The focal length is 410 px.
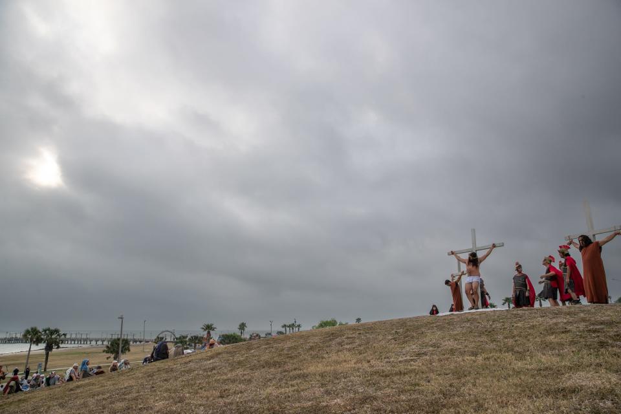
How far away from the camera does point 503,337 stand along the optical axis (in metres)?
12.9

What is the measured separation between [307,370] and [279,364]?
2343mm

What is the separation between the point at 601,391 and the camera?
7711mm

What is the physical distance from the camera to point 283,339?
2177 cm

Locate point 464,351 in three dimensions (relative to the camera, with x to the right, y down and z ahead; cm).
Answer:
(455, 426, 1220)

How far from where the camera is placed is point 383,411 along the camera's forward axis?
839 centimetres

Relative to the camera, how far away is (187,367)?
18.5 meters

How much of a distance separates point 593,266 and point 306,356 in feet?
38.2

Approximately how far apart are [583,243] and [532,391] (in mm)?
10807

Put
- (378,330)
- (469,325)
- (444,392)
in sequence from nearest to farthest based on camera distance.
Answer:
(444,392)
(469,325)
(378,330)

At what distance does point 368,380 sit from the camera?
11.0 meters

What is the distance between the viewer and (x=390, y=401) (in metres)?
8.94

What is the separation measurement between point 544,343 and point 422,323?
6811mm

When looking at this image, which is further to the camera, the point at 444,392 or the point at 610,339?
the point at 610,339

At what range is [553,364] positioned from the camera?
9.80 meters

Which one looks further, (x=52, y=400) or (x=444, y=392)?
(x=52, y=400)

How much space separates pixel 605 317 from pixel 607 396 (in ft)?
22.0

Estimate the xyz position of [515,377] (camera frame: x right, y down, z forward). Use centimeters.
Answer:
(459, 382, 927)

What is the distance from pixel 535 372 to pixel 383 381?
11.7 feet

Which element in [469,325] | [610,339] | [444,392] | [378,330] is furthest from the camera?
[378,330]

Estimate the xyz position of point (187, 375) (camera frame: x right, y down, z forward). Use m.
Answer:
(-4.96, 6.79, 16.67)

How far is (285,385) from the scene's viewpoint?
12000mm
